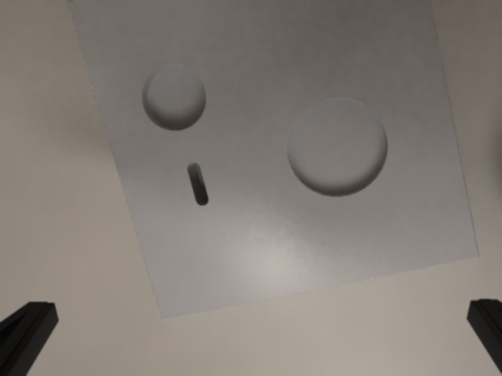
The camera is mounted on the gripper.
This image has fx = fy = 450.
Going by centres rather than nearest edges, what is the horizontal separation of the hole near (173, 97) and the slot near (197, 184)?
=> approximately 3.4 cm
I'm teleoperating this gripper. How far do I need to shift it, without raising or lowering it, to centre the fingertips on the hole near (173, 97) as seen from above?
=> approximately 6.5 cm
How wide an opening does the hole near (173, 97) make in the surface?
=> approximately 2.5 cm
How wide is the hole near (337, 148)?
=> approximately 3.7 cm
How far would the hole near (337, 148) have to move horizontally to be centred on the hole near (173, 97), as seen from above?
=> approximately 6.4 cm
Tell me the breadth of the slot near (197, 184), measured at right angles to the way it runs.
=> approximately 0.5 cm
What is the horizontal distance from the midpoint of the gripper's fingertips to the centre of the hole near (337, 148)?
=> approximately 4.1 cm
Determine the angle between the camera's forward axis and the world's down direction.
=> approximately 11°
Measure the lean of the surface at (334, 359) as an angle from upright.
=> approximately 90°
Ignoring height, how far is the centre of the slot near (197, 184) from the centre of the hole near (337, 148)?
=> approximately 5.5 cm
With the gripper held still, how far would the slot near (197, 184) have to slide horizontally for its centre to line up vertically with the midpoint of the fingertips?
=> approximately 3.6 cm
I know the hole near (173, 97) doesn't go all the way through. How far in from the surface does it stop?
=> approximately 0.6 cm
